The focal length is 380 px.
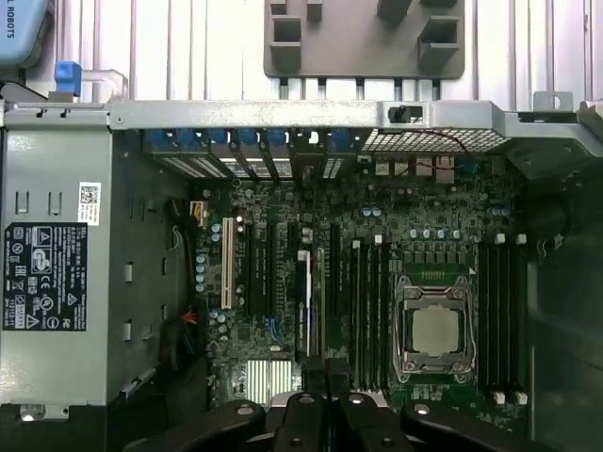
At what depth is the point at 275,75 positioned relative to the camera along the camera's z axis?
0.385 m

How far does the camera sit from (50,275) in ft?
0.718

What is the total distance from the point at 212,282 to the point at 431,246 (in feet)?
0.705

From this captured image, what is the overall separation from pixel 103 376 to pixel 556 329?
0.352m

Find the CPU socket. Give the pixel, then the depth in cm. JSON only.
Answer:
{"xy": [433, 325], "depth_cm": 35.2}

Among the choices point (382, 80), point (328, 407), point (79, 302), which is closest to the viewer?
point (328, 407)

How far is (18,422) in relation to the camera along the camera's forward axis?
0.217 metres

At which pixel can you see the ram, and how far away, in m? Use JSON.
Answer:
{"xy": [303, 301], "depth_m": 0.294}

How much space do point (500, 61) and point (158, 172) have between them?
36.0 centimetres

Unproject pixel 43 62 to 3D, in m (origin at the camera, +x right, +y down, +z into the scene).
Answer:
(-0.272, -0.179, 0.391)

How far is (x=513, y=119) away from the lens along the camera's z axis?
22.9 cm

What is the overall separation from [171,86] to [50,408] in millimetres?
310

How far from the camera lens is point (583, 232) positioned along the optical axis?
11.29 inches

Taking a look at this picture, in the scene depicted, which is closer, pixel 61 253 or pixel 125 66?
pixel 61 253

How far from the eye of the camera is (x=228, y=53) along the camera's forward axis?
15.40 inches

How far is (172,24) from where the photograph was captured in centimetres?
39.3

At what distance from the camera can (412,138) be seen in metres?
0.289

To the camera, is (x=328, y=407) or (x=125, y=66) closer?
(x=328, y=407)

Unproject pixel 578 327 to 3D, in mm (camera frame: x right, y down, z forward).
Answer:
(220, 75, 290)
